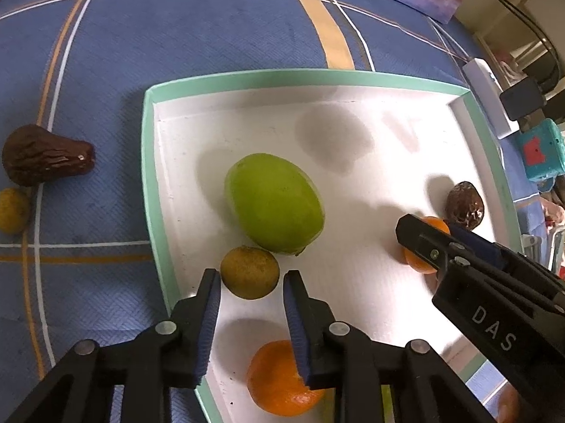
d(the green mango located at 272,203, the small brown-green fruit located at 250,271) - 30 mm
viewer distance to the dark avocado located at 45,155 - 103 mm
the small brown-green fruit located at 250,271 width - 26 mm
